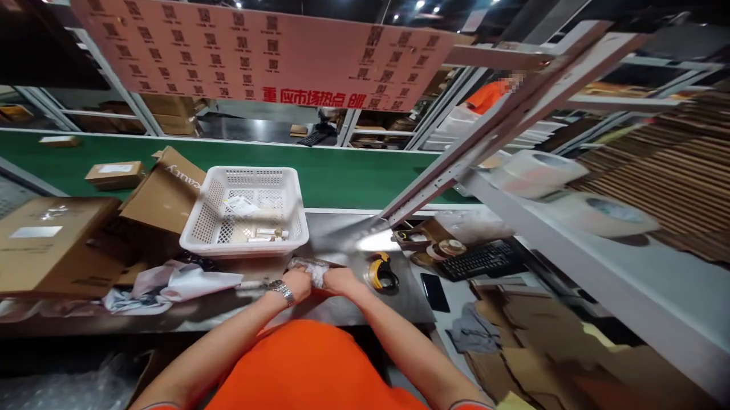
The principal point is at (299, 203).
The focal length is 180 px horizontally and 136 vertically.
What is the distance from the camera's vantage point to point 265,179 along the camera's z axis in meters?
0.715

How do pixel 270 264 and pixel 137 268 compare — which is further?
pixel 270 264

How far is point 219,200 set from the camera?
0.654m

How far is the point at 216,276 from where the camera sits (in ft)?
1.704

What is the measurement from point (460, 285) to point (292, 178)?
95.7 cm

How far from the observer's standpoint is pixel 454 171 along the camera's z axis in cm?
58.4

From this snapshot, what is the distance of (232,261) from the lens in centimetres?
83.5

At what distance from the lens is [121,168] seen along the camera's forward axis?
98.0 cm

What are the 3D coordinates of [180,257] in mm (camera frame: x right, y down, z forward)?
(-336, 203, 508)

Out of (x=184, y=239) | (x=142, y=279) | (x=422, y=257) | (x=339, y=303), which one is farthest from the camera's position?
(x=422, y=257)

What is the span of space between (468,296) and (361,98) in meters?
1.057

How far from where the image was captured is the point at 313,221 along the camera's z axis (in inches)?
33.77

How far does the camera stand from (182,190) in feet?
1.677

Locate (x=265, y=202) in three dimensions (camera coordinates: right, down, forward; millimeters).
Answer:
(-130, -2, 699)

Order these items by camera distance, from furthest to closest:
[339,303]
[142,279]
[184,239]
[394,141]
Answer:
[394,141] > [339,303] > [142,279] > [184,239]

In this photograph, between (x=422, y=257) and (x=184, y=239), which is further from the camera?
(x=422, y=257)

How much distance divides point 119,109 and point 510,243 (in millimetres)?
2867

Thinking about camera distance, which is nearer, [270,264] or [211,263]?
[211,263]

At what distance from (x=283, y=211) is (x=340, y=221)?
1.155ft

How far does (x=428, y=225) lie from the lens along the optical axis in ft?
2.881

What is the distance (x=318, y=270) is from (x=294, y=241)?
176 mm

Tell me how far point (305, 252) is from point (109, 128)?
204.5cm

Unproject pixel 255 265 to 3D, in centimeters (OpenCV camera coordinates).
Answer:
(-21.2, 40.4, 88.0)
